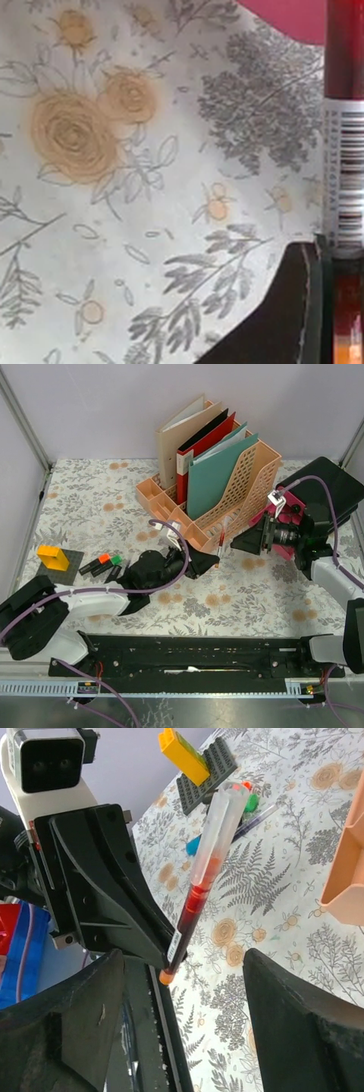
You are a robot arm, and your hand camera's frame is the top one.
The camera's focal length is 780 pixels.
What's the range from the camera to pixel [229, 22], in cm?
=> approximately 45 cm
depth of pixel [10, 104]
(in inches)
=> approximately 13 in
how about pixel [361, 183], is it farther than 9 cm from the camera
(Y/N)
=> Y
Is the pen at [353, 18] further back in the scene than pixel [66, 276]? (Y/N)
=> N
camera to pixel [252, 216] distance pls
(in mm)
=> approximately 398 mm
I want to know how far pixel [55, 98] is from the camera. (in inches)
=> approximately 14 in
